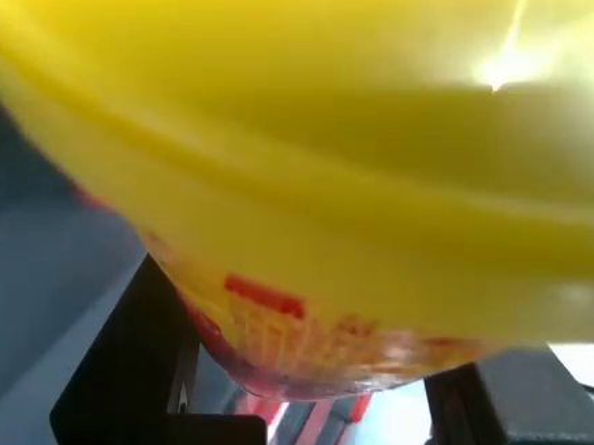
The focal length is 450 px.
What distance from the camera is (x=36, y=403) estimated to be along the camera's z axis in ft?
0.876

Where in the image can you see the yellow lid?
(378,154)

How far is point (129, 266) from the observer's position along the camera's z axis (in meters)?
0.350

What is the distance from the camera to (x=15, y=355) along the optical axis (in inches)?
11.15

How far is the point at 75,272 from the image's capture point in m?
0.336
